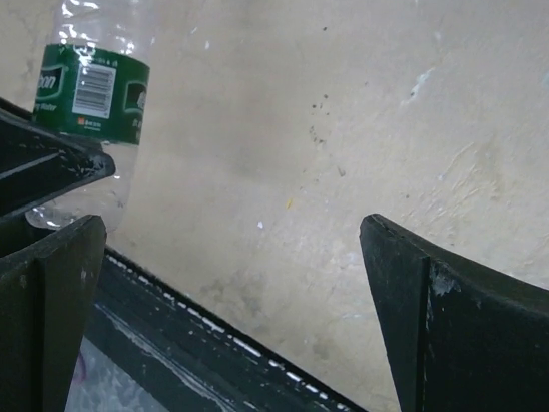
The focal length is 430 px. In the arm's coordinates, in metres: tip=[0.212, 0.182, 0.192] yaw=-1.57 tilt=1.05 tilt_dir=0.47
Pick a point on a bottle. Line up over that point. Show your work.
Bottle: at (94, 75)
Where the gripper would land: (400, 198)
Gap right in the picture ≈ -0.139 m
Gap up in the picture ≈ 0.077 m
Picture right, in the arm's axes = (cos(yaw), sin(yaw)) = (cos(-1.57), sin(-1.57)) = (0.001, -1.000)
Picture up, in the arm's axes = (-sin(yaw), cos(yaw)) = (1.000, 0.001)
Move = gap right · picture right + gap up · picture up = -0.139 · (0.001, -1.000) + 0.077 · (1.000, 0.001) = (0.077, 0.139) m
Target = tip + move = (0.212, 0.182) + (0.077, 0.139) = (0.289, 0.321) m
Distance to move = √(0.077² + 0.139²) = 0.159 m
Lined up already (within 0.02 m)? 0.159 ≥ 0.02, so no
